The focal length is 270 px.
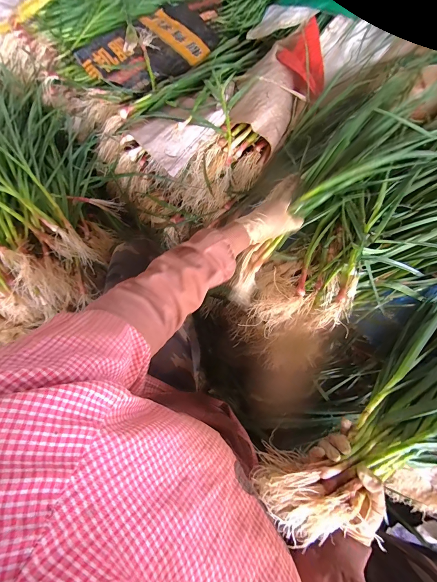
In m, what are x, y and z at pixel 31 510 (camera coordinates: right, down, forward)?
(-0.097, 0.114, 0.141)

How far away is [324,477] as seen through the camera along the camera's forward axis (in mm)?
332

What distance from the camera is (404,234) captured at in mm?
499

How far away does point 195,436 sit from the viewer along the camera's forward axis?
0.26m

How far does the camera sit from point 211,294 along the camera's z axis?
0.62 metres

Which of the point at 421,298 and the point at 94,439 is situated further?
the point at 421,298

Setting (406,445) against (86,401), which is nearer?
(86,401)

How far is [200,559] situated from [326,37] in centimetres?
120.5

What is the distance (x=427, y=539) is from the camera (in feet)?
1.85

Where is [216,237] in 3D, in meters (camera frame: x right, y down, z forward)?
(-0.003, -0.080, 0.403)

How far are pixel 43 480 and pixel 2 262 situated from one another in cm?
52.2

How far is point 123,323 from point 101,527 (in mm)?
171

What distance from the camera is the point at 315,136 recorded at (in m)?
0.68

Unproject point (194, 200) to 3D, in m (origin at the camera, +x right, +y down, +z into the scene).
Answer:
(-0.057, -0.214, 0.643)

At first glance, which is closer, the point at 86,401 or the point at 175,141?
the point at 86,401

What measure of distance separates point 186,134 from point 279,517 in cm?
68.1

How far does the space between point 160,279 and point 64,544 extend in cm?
27.0

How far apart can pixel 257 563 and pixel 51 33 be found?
3.666 ft

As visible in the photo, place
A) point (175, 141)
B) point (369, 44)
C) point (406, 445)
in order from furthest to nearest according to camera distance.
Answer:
1. point (369, 44)
2. point (175, 141)
3. point (406, 445)

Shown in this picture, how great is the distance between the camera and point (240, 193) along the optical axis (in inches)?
24.59

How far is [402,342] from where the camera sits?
0.49 meters

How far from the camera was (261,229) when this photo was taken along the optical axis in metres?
0.43

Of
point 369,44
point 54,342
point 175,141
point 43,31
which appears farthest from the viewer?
point 369,44
